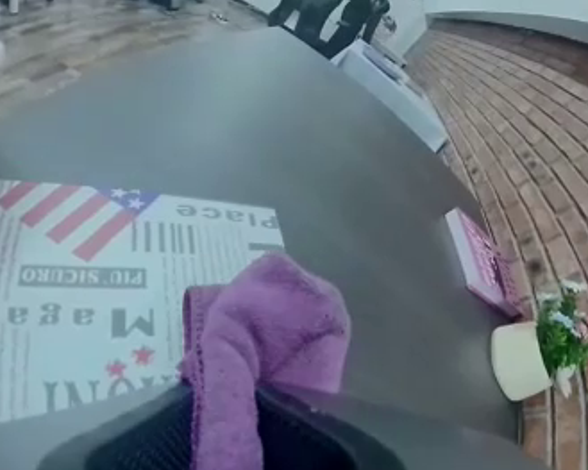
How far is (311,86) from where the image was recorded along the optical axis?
1.605 ft

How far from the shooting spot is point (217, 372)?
89 millimetres

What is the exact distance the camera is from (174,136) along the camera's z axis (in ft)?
0.726

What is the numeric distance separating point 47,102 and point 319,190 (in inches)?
11.14

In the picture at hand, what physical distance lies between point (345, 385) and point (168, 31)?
2757 millimetres

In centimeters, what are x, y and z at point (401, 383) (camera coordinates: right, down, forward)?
(10.5, 13.4, 23.4)

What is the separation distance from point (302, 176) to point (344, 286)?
0.420 feet

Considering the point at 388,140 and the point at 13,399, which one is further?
the point at 388,140

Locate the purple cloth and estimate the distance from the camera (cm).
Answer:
(263,336), 10.4 cm

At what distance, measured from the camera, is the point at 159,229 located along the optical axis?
133 mm

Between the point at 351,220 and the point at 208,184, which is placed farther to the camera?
the point at 351,220

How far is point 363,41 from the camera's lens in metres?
1.511

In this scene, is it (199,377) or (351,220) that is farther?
(351,220)

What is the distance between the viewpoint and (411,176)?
20.83 inches

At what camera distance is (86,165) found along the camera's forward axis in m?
0.157

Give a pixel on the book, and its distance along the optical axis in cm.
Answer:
(49,283), 8.5 cm

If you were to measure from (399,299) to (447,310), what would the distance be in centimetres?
11.6

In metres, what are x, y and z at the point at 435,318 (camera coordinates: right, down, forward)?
(0.177, 0.099, 0.322)

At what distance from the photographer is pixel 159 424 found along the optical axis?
0.063 metres
